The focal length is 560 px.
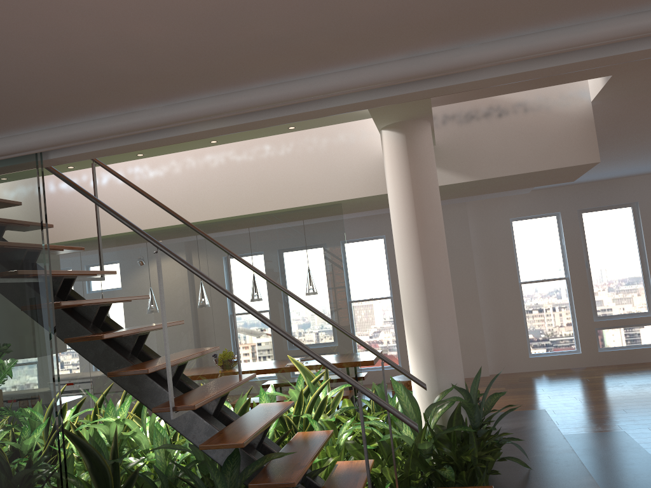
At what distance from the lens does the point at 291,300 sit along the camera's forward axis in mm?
4585

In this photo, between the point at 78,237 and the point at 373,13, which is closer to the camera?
the point at 373,13

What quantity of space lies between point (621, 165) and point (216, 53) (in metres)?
6.79

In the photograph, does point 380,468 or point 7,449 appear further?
point 380,468

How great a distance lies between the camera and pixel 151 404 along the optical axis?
267 cm

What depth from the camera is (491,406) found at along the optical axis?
3.57 meters

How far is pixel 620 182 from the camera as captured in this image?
835 cm

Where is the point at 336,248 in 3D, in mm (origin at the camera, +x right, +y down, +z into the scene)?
(89, 33, 4530)

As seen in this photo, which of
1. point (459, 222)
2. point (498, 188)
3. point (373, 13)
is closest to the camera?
point (373, 13)

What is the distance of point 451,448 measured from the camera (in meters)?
3.15

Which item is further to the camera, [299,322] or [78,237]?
[78,237]

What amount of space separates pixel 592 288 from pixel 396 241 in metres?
6.07

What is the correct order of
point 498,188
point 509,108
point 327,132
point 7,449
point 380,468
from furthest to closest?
point 498,188 > point 327,132 > point 509,108 > point 380,468 > point 7,449

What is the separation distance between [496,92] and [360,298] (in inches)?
235

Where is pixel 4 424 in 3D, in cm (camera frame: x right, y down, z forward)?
(-129, 72, 226)

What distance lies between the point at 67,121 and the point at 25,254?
1.89 ft

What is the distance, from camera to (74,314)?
281cm

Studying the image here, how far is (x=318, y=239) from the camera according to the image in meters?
4.57

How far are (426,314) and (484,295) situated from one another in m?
5.61

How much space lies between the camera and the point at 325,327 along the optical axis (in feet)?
14.8

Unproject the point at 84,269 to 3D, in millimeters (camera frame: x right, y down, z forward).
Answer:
(-2144, 223, 5009)

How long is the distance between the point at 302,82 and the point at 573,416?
17.1 ft

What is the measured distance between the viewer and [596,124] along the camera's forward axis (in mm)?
4736
